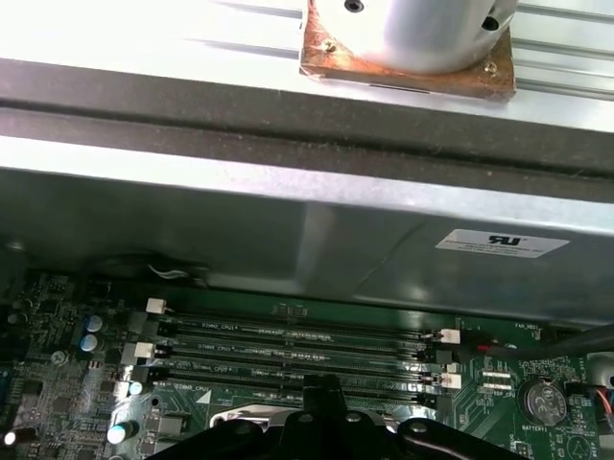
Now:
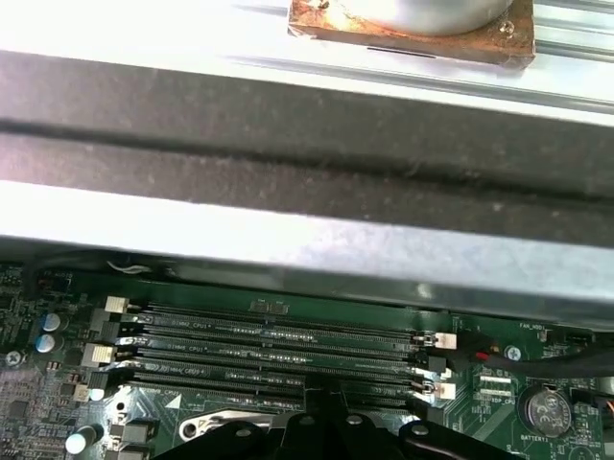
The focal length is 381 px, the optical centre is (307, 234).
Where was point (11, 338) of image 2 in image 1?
[56, 340]
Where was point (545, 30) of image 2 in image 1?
[524, 69]
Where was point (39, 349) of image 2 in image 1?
[83, 348]
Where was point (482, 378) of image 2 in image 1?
[484, 373]
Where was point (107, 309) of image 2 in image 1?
[148, 309]
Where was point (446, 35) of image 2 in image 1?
[438, 74]
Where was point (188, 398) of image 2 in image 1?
[217, 393]
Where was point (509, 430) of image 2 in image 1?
[511, 421]
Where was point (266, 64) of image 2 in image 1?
hidden
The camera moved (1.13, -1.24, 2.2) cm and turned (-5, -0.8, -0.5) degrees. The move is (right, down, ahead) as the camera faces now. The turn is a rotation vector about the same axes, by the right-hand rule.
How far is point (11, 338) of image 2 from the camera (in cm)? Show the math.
Same point in image 1: (56, 340)
Lens distortion: small
Corrected for the turn = (56, 340) rotated by (5, 0.8, 0.5) degrees = (68, 302)
Shift in x = 68 − 11 = 57 px
Pixels from centre = 68 − 307 = -239 px
Depth = (focal length × move right − pixels from centre × move ahead) ÷ shift = (381 × 1.13 − (-239) × 2.2) ÷ 57 = (430.53 − (-525.8)) ÷ 57 = 956.33 ÷ 57 = 16.8 cm
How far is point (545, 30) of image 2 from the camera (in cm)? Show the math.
Same point in image 1: (524, 69)
Lens distortion: small
Corrected for the turn = (524, 69) rotated by (5, 0.8, 0.5) degrees = (542, 28)
Shift in x = 542 − 545 = -3 px, too small to triangulate
Depth ≈ 25.1 cm
